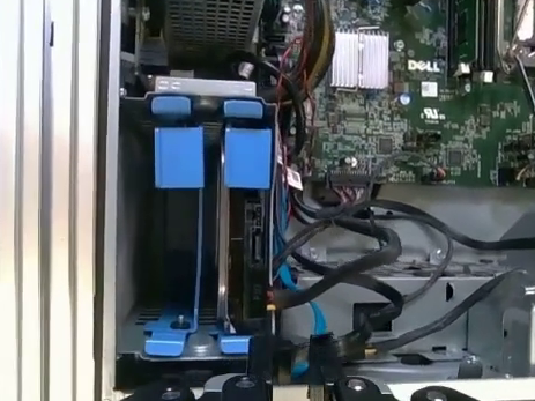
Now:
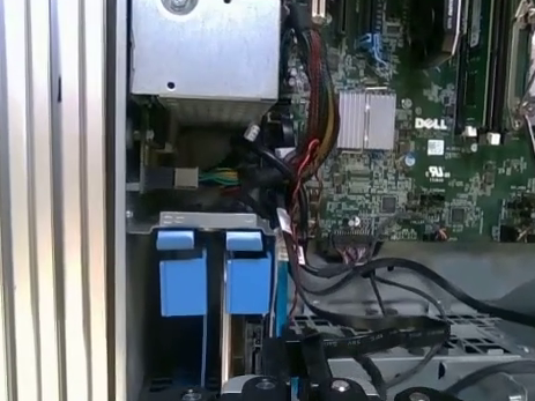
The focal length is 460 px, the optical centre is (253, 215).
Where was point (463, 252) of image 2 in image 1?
[462, 199]
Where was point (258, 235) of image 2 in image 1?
[258, 103]
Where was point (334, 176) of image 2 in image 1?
[329, 115]
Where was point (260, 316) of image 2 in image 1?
[260, 193]
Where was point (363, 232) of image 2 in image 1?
[360, 173]
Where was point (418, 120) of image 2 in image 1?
[411, 62]
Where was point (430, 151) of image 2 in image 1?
[424, 93]
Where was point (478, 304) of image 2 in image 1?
[481, 244]
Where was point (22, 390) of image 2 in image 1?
[2, 343]
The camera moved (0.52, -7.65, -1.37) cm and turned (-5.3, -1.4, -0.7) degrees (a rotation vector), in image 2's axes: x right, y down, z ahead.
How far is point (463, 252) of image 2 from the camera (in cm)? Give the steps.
Same point in image 1: (462, 199)
Lens distortion: small
With the camera's turn undone = (462, 199) rotated by (5.3, 1.4, 0.7) degrees = (478, 158)
Shift in y = 158 - 252 = -94 px
Pixels from centre = 158 - 215 = -57 px
Depth = (focal length × move down - pixels from centre × move ahead) / shift = (460 × (-7.65) - (-57) × (-1.37)) / (-94) = (-3519 - 78.09) / (-94) = -3597.09 / (-94) = 38.3 cm
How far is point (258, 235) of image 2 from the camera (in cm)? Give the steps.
Same point in image 1: (258, 103)
Lens distortion: small
With the camera's turn undone = (258, 103) rotated by (5.3, 1.4, 0.7) degrees = (271, 57)
Shift in y = 57 - 235 = -178 px
Pixels from centre = 57 - 215 = -158 px
Depth = (focal length × move down - pixels from centre × move ahead) / shift = (460 × (-7.65) - (-158) × (-1.37)) / (-178) = (-3519 - 216.46) / (-178) = -3735.46 / (-178) = 21.0 cm
